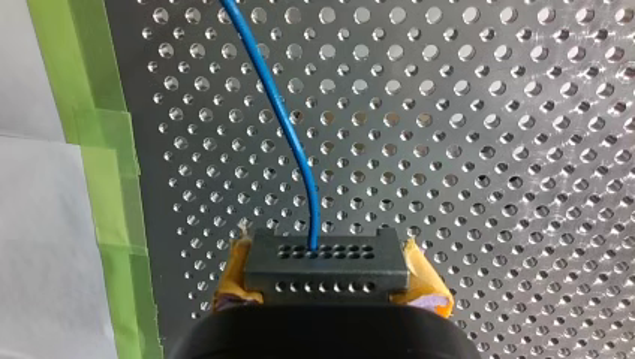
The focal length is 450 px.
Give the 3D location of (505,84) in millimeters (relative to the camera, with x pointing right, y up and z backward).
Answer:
(109, 63, -265)

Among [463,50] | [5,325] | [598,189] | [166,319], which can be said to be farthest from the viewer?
[5,325]

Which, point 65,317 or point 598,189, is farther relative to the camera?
point 65,317

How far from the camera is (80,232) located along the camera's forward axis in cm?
35.1

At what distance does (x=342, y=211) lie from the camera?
31.7 cm

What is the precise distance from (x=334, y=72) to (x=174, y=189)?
14.2 centimetres

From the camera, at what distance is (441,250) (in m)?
0.319

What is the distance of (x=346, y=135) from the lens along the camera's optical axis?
0.292 meters

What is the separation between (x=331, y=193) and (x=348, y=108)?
6.1 cm

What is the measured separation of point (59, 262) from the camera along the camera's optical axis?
14.58 inches

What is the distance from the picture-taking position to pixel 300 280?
110 millimetres

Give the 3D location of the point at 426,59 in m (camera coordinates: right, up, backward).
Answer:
(0.062, 0.078, -0.264)

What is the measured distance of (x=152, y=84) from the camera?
0.290m

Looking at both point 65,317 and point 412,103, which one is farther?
point 65,317

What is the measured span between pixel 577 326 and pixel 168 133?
0.325m

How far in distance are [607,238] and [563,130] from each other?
8.5 cm

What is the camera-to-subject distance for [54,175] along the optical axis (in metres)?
0.330

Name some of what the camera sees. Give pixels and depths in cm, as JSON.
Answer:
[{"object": "green tape", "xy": [113, 171], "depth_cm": 32.1}, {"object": "connector", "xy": [327, 262], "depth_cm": 11.2}]
